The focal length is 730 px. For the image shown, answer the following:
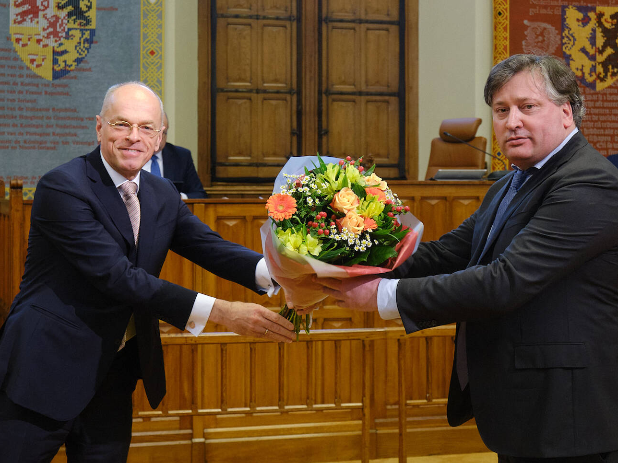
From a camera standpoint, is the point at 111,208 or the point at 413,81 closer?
the point at 111,208

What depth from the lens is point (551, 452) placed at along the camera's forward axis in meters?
1.73

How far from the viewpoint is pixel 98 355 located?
2.05 meters

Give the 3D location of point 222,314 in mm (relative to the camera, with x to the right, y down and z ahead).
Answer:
(-263, 251, 2246)

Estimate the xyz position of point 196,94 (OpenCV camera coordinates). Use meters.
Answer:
(-1.15, -1.41, 7.54)

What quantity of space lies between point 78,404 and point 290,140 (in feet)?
19.4

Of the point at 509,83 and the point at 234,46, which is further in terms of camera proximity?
the point at 234,46

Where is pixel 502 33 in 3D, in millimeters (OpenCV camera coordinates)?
(2049, -2105, 7717)

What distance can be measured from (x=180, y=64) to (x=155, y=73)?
43cm

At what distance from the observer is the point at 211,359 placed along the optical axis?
4450mm

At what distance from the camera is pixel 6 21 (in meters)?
6.85

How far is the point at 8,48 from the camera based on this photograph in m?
6.87

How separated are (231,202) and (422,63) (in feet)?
13.7

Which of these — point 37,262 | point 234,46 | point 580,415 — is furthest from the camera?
point 234,46

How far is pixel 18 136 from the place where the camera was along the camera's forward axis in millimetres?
6926

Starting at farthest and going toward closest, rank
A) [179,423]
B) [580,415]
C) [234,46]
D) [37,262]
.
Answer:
[234,46]
[179,423]
[37,262]
[580,415]

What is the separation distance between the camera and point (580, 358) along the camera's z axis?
174 cm

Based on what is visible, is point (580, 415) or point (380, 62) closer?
point (580, 415)

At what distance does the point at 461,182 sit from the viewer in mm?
4810

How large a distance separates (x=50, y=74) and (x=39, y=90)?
0.61 ft

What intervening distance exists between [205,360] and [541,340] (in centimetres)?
296

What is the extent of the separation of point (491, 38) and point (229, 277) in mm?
6167

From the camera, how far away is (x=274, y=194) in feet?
6.59
